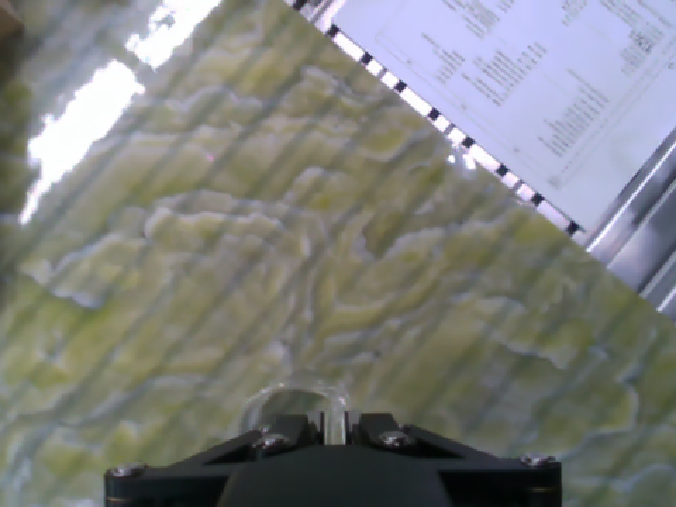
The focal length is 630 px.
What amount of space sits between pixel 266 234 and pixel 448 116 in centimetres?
19.3

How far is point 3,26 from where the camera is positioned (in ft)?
1.87

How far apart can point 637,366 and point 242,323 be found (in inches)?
13.52

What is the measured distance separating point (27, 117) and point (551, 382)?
51.8 centimetres

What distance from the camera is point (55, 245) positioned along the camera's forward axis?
1.859 feet

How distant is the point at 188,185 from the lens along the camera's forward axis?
0.57 metres

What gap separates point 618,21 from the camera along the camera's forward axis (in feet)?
1.86

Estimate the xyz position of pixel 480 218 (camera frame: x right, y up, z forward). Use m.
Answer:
(0.126, 0.030, 0.559)

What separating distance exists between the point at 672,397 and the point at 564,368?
0.313ft

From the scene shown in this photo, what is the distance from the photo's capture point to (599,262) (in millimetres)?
555

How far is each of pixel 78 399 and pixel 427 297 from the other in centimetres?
31.5

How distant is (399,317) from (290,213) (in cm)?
13.3

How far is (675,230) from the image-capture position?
0.56 meters

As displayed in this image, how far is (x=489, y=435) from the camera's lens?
548mm

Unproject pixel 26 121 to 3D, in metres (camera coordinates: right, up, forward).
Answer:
(-0.279, 0.118, 0.575)

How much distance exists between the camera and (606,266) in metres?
0.56

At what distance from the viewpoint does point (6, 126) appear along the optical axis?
1.887ft

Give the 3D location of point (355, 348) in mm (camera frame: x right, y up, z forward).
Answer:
(15, -83, 555)
